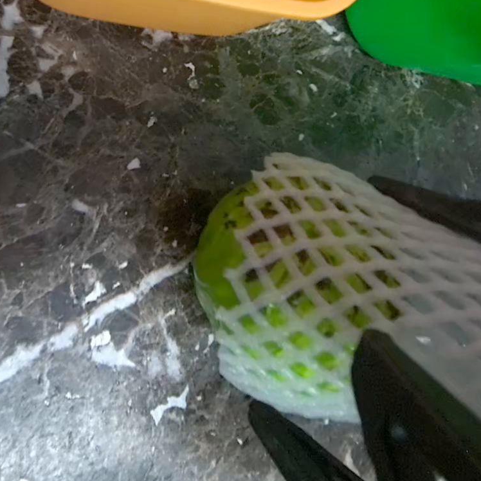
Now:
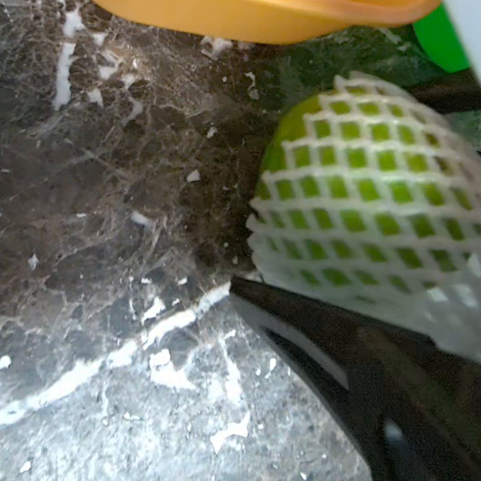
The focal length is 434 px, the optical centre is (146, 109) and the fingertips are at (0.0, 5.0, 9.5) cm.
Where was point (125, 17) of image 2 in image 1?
[64, 10]
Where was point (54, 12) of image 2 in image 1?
out of view
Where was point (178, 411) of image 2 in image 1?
[119, 388]
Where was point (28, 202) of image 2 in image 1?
out of view
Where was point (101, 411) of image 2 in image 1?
[43, 392]
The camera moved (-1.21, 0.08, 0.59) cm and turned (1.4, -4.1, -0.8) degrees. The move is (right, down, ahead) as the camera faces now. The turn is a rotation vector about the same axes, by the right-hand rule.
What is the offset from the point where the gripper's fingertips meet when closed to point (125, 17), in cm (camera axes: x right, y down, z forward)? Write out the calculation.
Match in image 1: (64, 10)
Lens distortion: small
With the camera's turn undone = (64, 10) rotated by (-1.4, 4.1, 0.8) degrees = (97, 21)
Shift in x = 97 - 125 = -28 px
Pixels from centre = 97 - 146 = -49 px
Depth = (focal length · move right - pixels from centre · move ahead) / shift = (434 · (-1.21) - (-49) · 0.59) / (-28) = (-525.14 - (-28.91)) / (-28) = -496.23 / (-28) = 17.7 cm
Right of the camera ≈ -0.9 cm
Down from the camera ≈ -3.5 cm
From the fingertips = (right, down, depth) - fingertips = (-0.9, -3.5, 17.7) - (0.0, 5.0, 9.5) = (-0.9, -8.5, 8.2) cm
Would the fingertips close on that exact spot? no
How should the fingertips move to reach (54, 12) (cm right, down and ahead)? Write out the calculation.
Match in image 1: out of view, so can't triangulate
Depth by eye ≈ 17.3 cm
Right of the camera ≈ -3.7 cm
Down from the camera ≈ -3.6 cm
From the fingertips = (right, down, depth) - fingertips = (-3.7, -3.6, 17.3) - (0.0, 5.0, 9.5) = (-3.7, -8.6, 7.8) cm
Would the fingertips close on that exact spot? no
